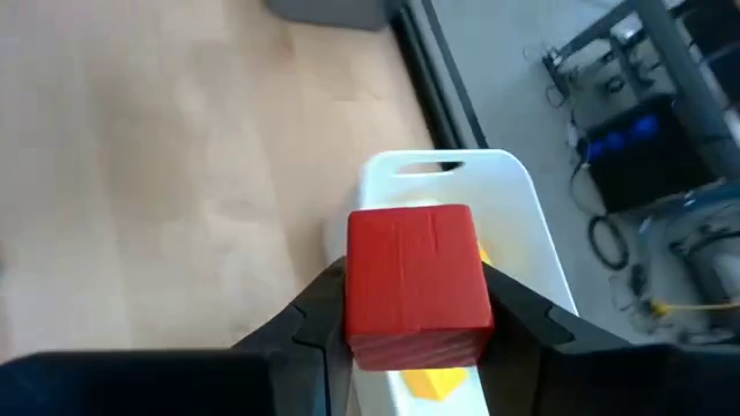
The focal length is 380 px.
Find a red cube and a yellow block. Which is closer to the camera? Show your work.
Red cube: pixel (417, 313), depth ≈ 7.4 cm
Yellow block: pixel (433, 383), depth ≈ 22.8 cm
Compare the depths: 7.4 < 22.8
Closer: red cube
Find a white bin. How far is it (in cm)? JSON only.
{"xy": [489, 185], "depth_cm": 28.1}
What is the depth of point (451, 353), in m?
0.084
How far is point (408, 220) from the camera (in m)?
0.085
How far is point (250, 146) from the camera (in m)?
0.260
